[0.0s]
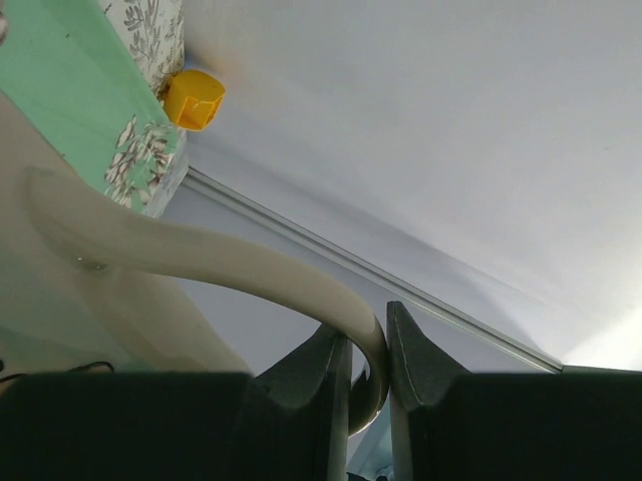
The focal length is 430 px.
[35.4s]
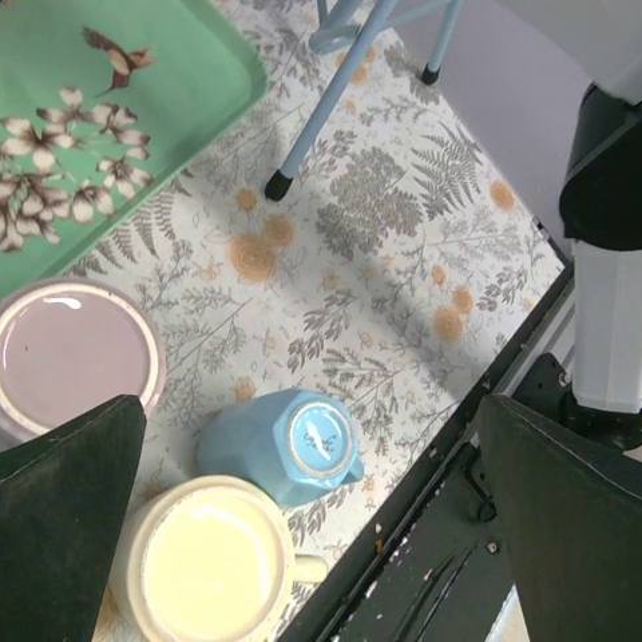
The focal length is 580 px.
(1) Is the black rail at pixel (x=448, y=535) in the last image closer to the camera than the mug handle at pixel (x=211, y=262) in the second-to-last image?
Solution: No
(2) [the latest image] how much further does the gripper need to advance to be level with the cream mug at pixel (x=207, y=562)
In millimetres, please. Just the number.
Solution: 25
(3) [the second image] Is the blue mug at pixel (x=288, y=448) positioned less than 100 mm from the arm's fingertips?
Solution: No
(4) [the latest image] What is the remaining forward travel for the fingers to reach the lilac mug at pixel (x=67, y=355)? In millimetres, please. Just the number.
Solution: 113
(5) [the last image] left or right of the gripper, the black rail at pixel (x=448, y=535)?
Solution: right
